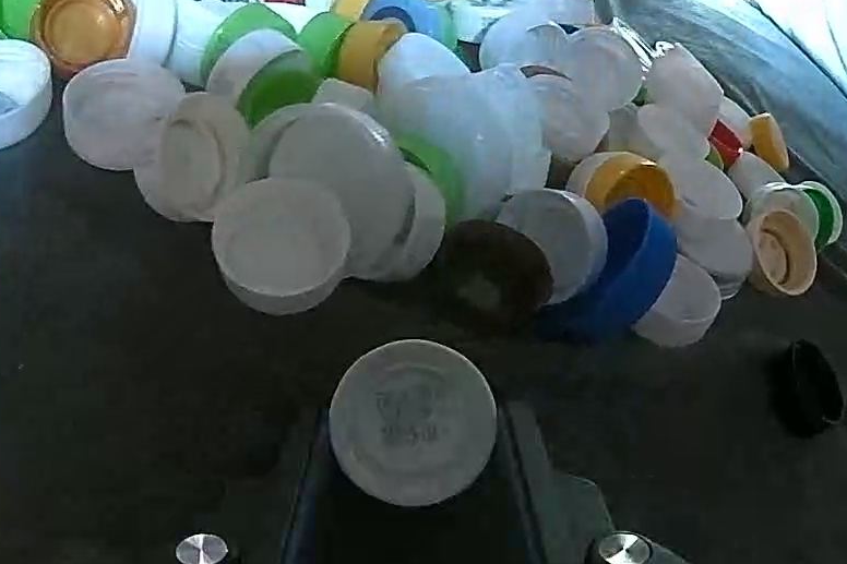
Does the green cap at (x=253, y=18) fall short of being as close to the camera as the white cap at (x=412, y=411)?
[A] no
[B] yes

B

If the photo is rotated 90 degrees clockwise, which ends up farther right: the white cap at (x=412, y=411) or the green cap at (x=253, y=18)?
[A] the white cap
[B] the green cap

B

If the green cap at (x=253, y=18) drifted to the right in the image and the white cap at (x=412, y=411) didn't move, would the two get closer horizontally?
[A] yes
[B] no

A

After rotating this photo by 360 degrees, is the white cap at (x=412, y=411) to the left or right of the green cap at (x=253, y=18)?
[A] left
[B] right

B

